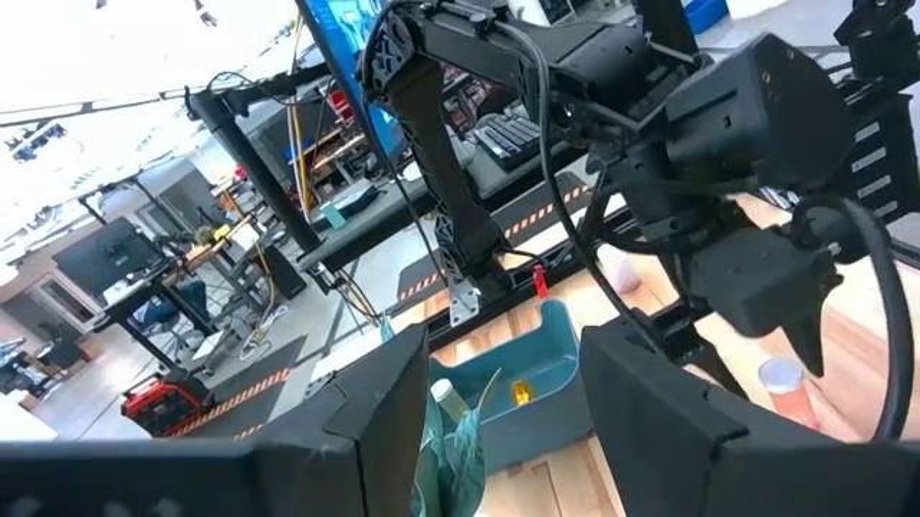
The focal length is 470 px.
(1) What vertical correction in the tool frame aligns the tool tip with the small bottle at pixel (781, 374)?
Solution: Estimate: 12.4 centimetres down.
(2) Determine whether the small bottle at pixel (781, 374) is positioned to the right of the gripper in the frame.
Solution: yes
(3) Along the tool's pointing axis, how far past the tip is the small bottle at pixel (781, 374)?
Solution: Still 17.6 centimetres.
